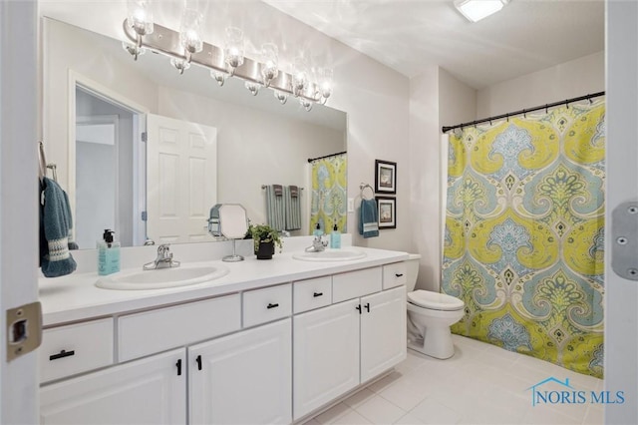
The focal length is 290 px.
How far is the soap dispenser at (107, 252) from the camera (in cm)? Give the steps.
Edges: (108, 228), (109, 274)
True size ~ 20.0 cm
Size in pixels = sqrt((109 - 108)**2 + (274 - 228)**2) = 46 px
Depth = focal length * true size / size in pixels = 290 * 20.0 / 46 = 126.1 cm
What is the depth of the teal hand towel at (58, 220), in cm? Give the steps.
Edges: (55, 180), (56, 277)
True size ~ 33.1 cm
Size in pixels = sqrt((56 - 55)**2 + (277 - 180)**2) = 97 px
Depth = focal length * true size / size in pixels = 290 * 33.1 / 97 = 99.0 cm
